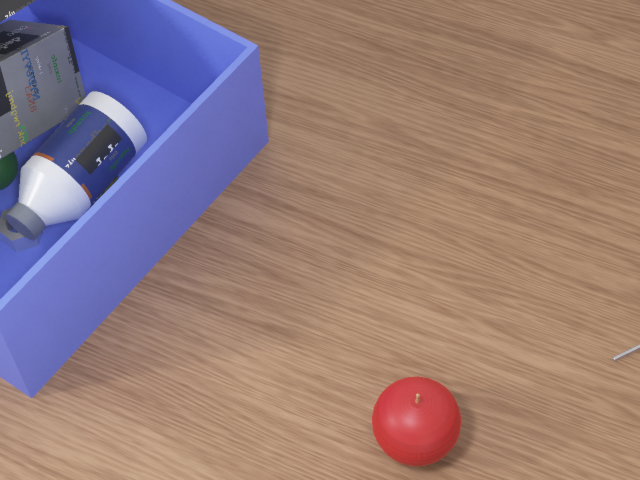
Tell me the distance between the surface at column 249, row 80 and the surface at column 320, row 383. Tell me briefly.
Answer: Best guess: 0.247 m.
Tell me the distance between the bottle seen at column 76, row 164 and the surface at column 169, row 383. Tell me briefly.
Answer: Best guess: 0.187 m.
Tell me the distance between the surface at column 155, row 131 and the surface at column 355, row 72. Tell me briefly.
Answer: Best guess: 0.185 m.
Tell me the distance between the surface at column 109, row 79 and the surface at column 373, row 238. Tell me briefly.
Answer: Best guess: 0.290 m.
Which one is less deep in the scene, the surface at column 169, row 383 or the surface at column 109, row 79? Answer in a sentence.
Answer: The surface at column 169, row 383 is closer to the camera.
Can you tell if the bottle seen at column 76, row 164 is more than 0.63 m away from the camera? True or false?
Answer: true
What's the depth of the surface at column 155, row 131 in this frame? Tell me briefly.
Answer: About 1.149 m from the camera.
